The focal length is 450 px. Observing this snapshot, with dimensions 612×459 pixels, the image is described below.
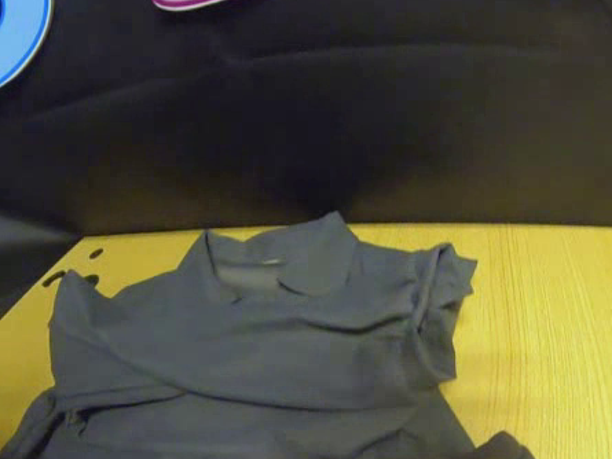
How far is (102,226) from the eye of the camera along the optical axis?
65.4 cm

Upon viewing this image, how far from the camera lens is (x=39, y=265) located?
2.514ft

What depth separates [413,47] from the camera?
1.092 feet

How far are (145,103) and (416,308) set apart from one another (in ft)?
1.191

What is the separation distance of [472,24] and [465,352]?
1.001 feet

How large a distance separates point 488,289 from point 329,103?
0.817 feet

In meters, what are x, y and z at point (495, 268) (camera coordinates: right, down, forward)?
(0.191, 0.041, 0.416)

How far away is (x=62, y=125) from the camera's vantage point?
0.487 m

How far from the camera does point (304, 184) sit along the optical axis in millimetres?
498

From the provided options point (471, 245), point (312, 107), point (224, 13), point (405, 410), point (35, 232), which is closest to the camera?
point (405, 410)

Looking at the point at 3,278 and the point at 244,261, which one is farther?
the point at 3,278

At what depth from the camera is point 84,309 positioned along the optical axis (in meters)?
0.400

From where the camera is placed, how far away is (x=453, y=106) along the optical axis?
37.0cm

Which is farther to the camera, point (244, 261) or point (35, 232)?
point (35, 232)

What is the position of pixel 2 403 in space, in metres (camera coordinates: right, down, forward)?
(-0.369, 0.207, 0.394)

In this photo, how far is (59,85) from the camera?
1.419 feet

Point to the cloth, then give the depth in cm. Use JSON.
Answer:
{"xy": [241, 397], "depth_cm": 31.0}

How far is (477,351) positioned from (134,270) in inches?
18.09
